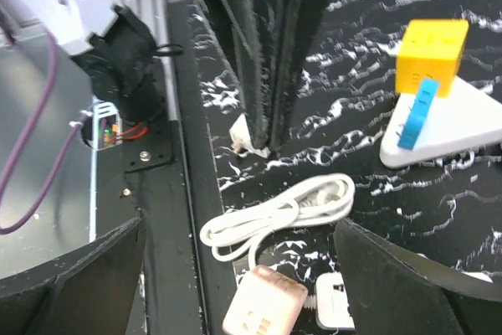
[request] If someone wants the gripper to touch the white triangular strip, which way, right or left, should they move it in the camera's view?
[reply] right
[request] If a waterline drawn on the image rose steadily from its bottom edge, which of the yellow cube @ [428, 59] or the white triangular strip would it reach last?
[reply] the yellow cube
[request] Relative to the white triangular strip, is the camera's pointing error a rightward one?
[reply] no
